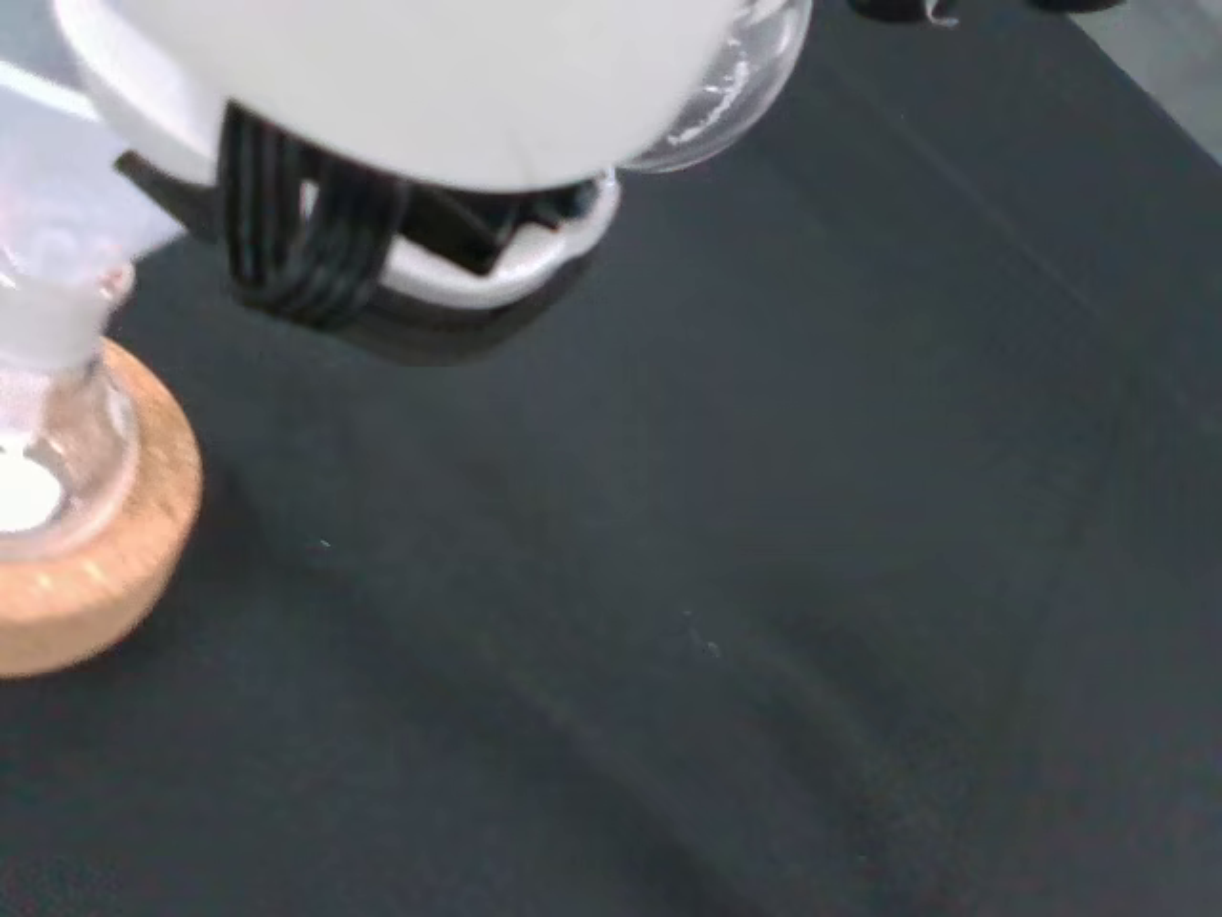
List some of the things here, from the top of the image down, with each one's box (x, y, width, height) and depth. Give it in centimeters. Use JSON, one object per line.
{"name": "clear glass flask", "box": [0, 75, 181, 489], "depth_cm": 18.2}
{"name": "clear round glass", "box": [0, 269, 139, 293], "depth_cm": 23.9}
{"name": "round cork stand", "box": [0, 342, 202, 336], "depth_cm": 23.8}

